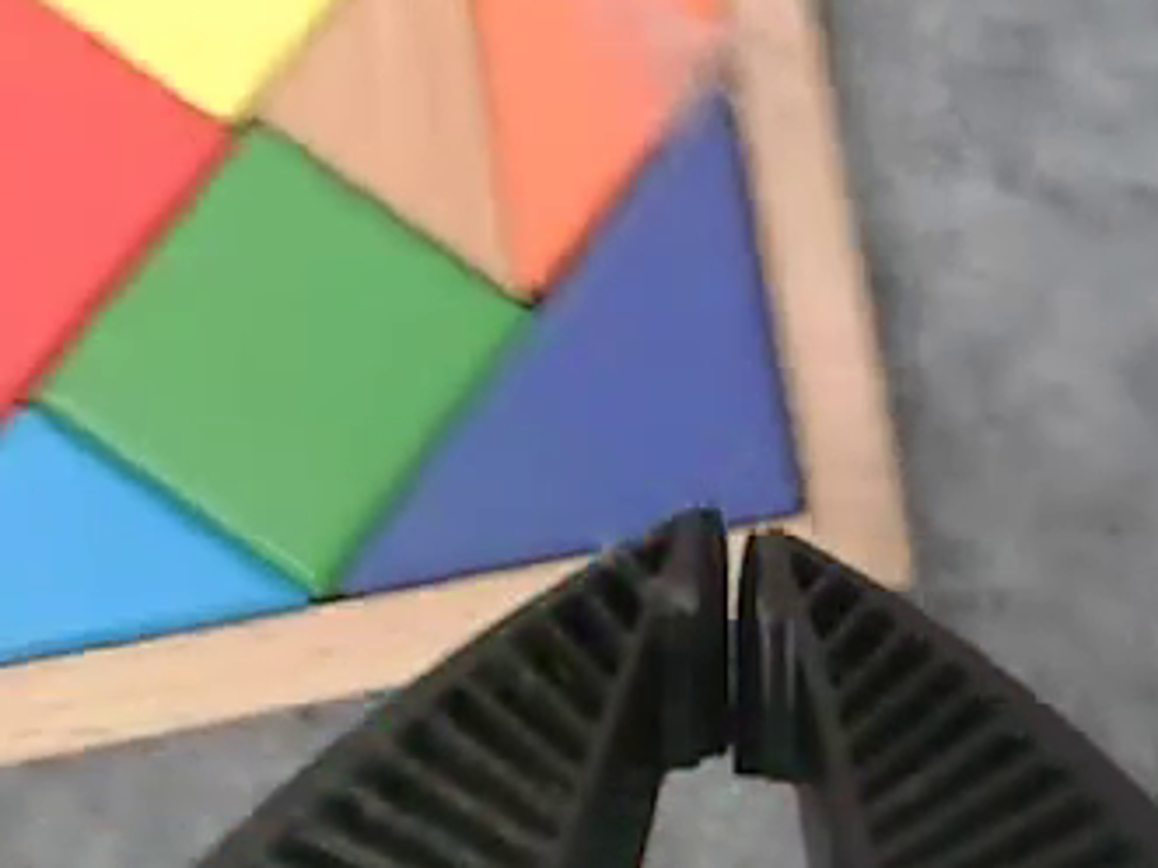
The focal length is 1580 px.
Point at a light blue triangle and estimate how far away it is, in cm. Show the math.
Pixel: (47, 561)
Edges: (10, 420), (52, 651)
Apparent span = √((52 - 10)² + (651 - 420)²) = 235 px
Physical span ≈ 2.4 cm
Depth = focal length × physical span / apparent span = 1580 × 2.4 / 235 = 16.1 cm
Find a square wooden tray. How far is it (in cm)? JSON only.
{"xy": [806, 222], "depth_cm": 17.9}
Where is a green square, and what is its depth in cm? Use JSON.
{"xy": [292, 351], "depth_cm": 16.7}
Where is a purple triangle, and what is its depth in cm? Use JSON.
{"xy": [620, 365], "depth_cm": 17.3}
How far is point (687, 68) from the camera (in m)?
0.182
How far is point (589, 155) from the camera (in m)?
0.176
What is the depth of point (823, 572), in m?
0.122
